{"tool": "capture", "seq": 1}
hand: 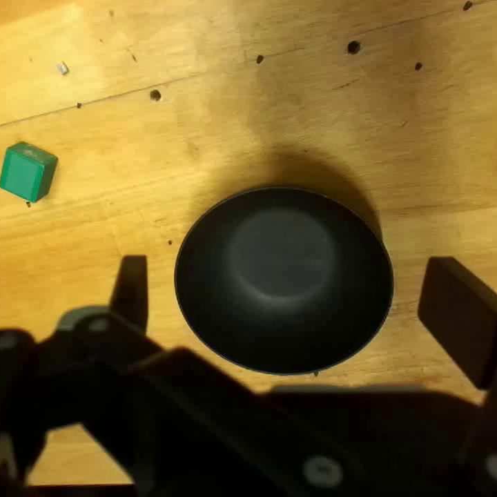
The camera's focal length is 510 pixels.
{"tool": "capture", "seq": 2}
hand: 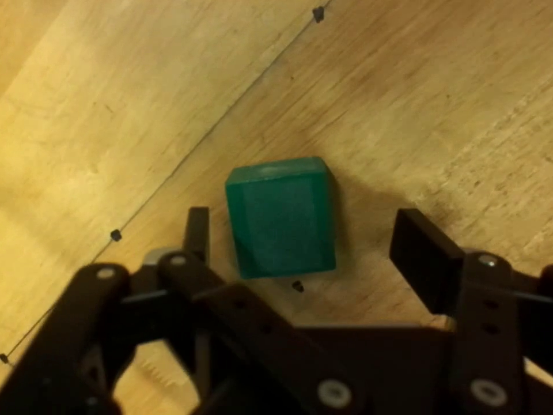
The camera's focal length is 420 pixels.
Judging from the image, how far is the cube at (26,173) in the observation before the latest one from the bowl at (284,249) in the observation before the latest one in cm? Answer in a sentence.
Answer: In the real scene, the cube at (26,173) in the observation before the latest one and the bowl at (284,249) in the observation before the latest one are separated by 22.9 cm, point to point.
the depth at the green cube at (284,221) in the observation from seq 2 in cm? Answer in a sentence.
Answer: In camera coordinates, the green cube at (284,221) in the observation from seq 2 has a depth of 14.6 cm.
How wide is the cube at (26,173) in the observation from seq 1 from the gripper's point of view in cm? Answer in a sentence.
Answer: To fit around the cube at (26,173) in the observation from seq 1, the fingers should spread 4.3 cm.
